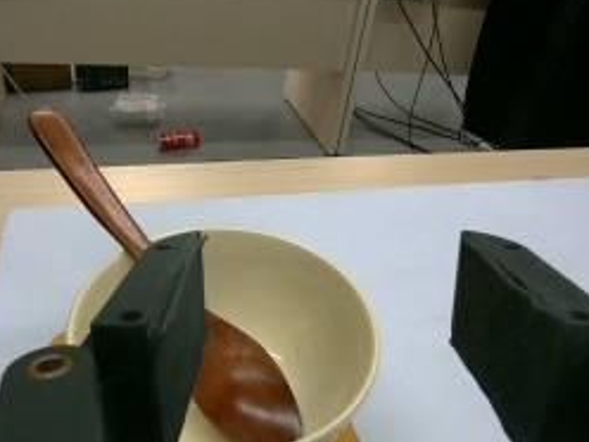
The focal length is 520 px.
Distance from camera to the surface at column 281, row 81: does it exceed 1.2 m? yes
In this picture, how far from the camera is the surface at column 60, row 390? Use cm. roughly 6.0 cm
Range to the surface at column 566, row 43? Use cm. roughly 140.7 cm
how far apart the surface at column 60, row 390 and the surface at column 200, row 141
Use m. roughly 1.906 m
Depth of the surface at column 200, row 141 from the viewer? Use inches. roughly 75.3 in
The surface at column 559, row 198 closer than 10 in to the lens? no
